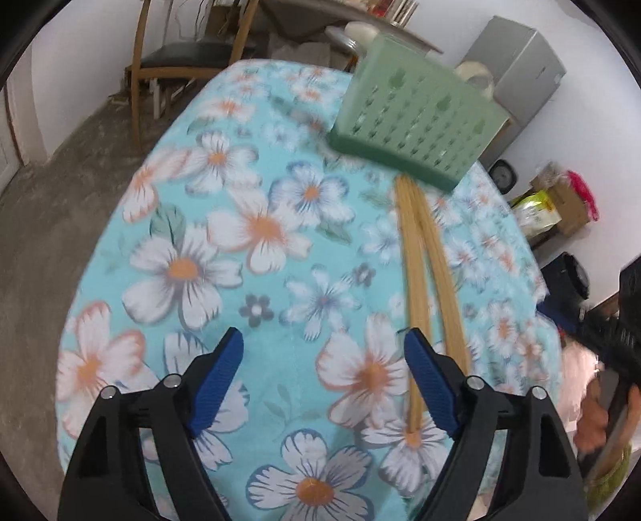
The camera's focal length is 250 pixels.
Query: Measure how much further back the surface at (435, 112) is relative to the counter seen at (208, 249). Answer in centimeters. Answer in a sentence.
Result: Along the optical axis, the surface at (435, 112) is offset behind the counter seen at (208, 249) by 7.0 cm.
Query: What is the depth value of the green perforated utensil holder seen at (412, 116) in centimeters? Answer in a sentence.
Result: In camera coordinates, the green perforated utensil holder seen at (412, 116) has a depth of 20.9 cm.
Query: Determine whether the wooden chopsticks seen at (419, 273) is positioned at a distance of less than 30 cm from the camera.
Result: Yep.
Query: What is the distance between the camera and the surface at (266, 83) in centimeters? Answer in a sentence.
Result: The camera is separated from the surface at (266, 83) by 27.2 cm.
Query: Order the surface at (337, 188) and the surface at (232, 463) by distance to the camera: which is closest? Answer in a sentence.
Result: Of the surface at (337, 188) and the surface at (232, 463), the camera is closer to the surface at (232, 463).
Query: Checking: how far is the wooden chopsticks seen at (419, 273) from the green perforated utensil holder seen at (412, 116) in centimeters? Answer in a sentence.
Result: distance from the wooden chopsticks seen at (419, 273) to the green perforated utensil holder seen at (412, 116) is roughly 16.6 cm
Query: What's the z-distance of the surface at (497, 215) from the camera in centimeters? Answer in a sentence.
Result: Measured from the camera, the surface at (497, 215) is 31.9 cm away.
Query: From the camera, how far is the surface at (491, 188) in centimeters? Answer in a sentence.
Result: From where the picture was taken, the surface at (491, 188) is about 37.0 cm away.
